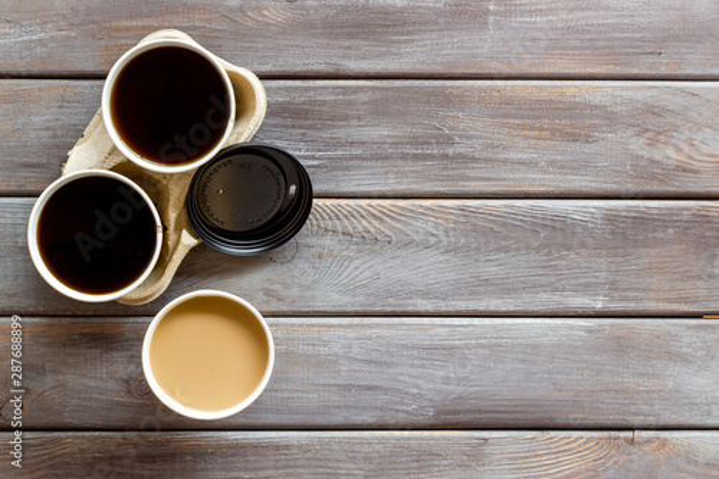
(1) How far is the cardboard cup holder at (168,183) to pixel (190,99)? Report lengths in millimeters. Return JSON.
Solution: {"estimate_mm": 66}
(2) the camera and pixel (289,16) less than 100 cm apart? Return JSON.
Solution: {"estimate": true}
